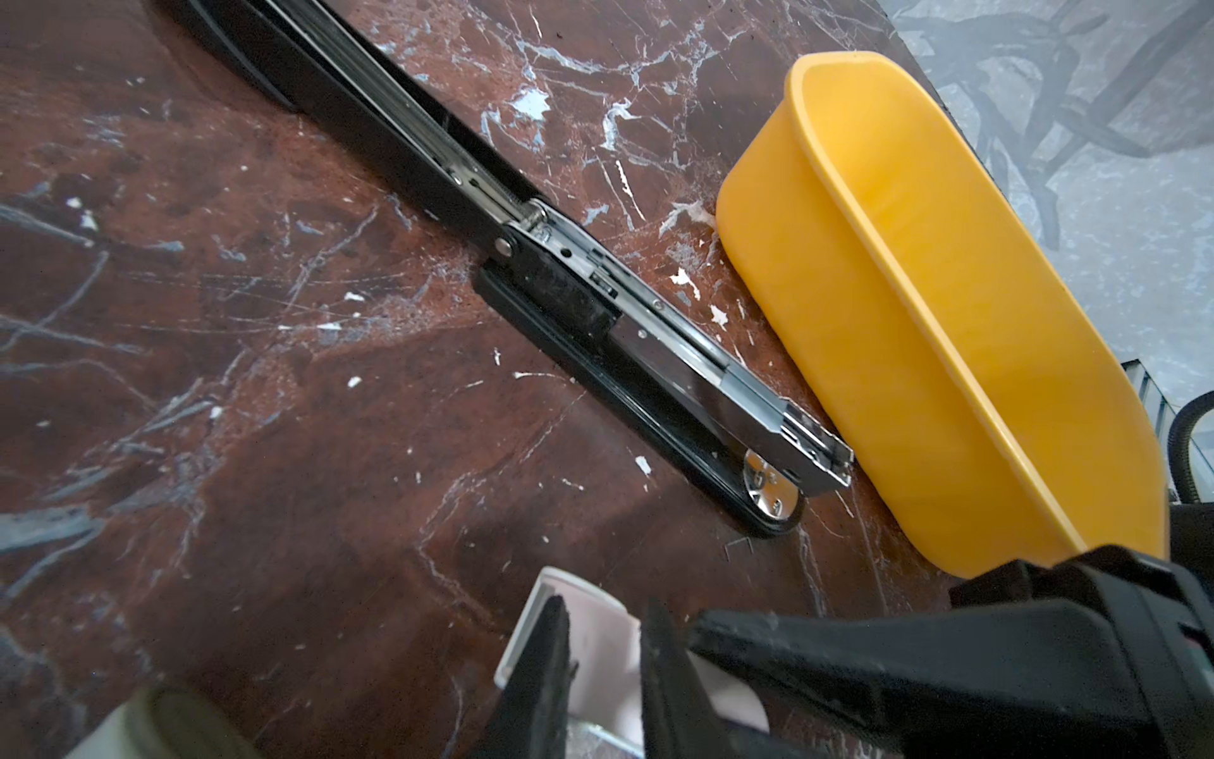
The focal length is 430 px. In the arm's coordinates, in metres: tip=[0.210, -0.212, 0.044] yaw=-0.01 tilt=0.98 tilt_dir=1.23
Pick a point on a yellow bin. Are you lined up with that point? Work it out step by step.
Yellow bin: pixel (955, 359)
Going straight down, the gripper lands at: (577, 620)
Error right in the image ≈ 0.122 m
Error up in the image ≈ 0.073 m
Image right, in the arm's axes = (cos(yaw), sin(yaw)) = (cos(-0.01), sin(-0.01)) = (1.000, -0.010)
Image up, in the arm's axes = (-sin(yaw), cos(yaw)) = (0.010, 1.000)
Move = error right × image right + error up × image up = 0.122 × (1.000, -0.010) + 0.073 × (0.010, 1.000) = (0.123, 0.072) m
New position = tip + move = (0.210, -0.212) + (0.123, 0.072) = (0.333, -0.140) m
Distance to move = √(0.123² + 0.072²) = 0.143 m
Lined up (within 0.02 m)? 0.143 ≥ 0.02, so no
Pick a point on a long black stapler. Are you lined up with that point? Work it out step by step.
Long black stapler: pixel (748, 446)
Going straight down, the gripper lands at: (577, 620)
Error right in the image ≈ 0.065 m
Error up in the image ≈ 0.049 m
Image right, in the arm's axes = (cos(yaw), sin(yaw)) = (cos(-0.01), sin(-0.01)) = (1.000, -0.010)
Image up, in the arm's axes = (-sin(yaw), cos(yaw)) = (0.010, 1.000)
Move = error right × image right + error up × image up = 0.065 × (1.000, -0.010) + 0.049 × (0.010, 1.000) = (0.065, 0.048) m
New position = tip + move = (0.210, -0.212) + (0.065, 0.048) = (0.275, -0.164) m
Distance to move = √(0.065² + 0.048²) = 0.081 m
Lined up (within 0.02 m)? 0.081 ≥ 0.02, so no
